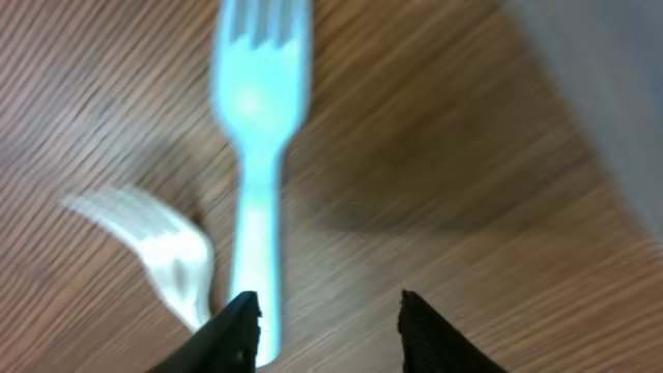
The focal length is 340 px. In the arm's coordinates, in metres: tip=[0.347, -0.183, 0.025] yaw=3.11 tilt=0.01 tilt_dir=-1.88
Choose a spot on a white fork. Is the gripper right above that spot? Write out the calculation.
White fork: at (155, 249)
Going straight down, the gripper lands at: (329, 234)
Gap right in the picture ≈ -0.066 m
Gap up in the picture ≈ -0.004 m
Picture right, in the arm's axes = (cos(yaw), sin(yaw)) = (cos(3.11), sin(3.11)) = (-1.000, 0.032)
Picture up, in the arm's axes = (-sin(yaw), cos(yaw)) = (-0.032, -1.000)
Move = gap right · picture right + gap up · picture up = -0.066 · (-1.000, 0.032) + (-0.004) · (-0.032, -1.000) = (0.066, 0.002) m
Goal = tip + move = (0.347, -0.183) + (0.066, 0.002) = (0.413, -0.181) m
Length of the move = √(0.066² + 0.002²) = 0.066 m
Lined up (within 0.02 m)? 0.066 ≥ 0.02, so no
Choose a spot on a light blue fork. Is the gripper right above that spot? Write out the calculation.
Light blue fork: at (254, 155)
Going straight down, the gripper lands at: (329, 234)
Gap right in the picture ≈ -0.025 m
Gap up in the picture ≈ 0.033 m
Picture right, in the arm's axes = (cos(yaw), sin(yaw)) = (cos(3.11), sin(3.11)) = (-1.000, 0.032)
Picture up, in the arm's axes = (-sin(yaw), cos(yaw)) = (-0.032, -1.000)
Move = gap right · picture right + gap up · picture up = -0.025 · (-1.000, 0.032) + 0.033 · (-0.032, -1.000) = (0.024, -0.034) m
Goal = tip + move = (0.347, -0.183) + (0.024, -0.034) = (0.371, -0.217) m
Length of the move = √(0.024² + (-0.034)²) = 0.042 m
Lined up (within 0.02 m)? 0.042 ≥ 0.02, so no
